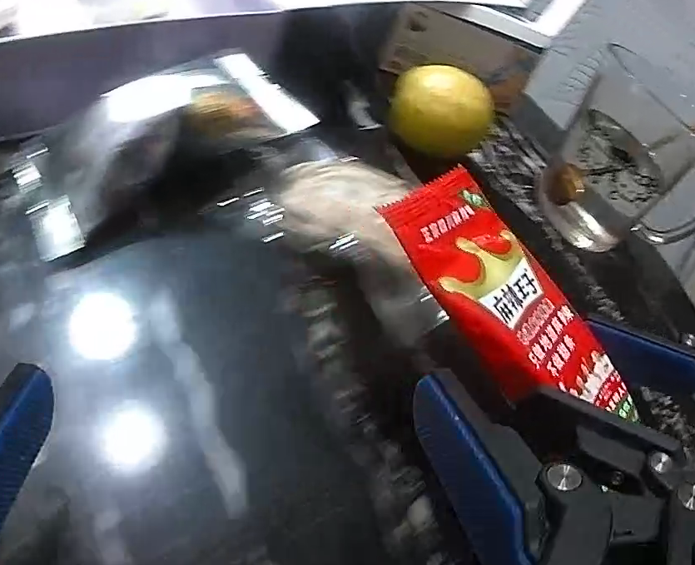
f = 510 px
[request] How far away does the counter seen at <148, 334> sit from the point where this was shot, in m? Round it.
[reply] Close to 0.18 metres.
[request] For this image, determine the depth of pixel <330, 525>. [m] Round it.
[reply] Estimated at 0.16 metres.
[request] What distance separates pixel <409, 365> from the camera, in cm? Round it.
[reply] Around 21 centimetres.
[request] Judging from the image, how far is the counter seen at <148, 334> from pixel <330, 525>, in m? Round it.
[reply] It's about 0.10 metres.
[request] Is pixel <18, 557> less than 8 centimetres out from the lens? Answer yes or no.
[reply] no
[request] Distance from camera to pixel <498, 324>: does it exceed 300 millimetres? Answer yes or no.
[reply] no
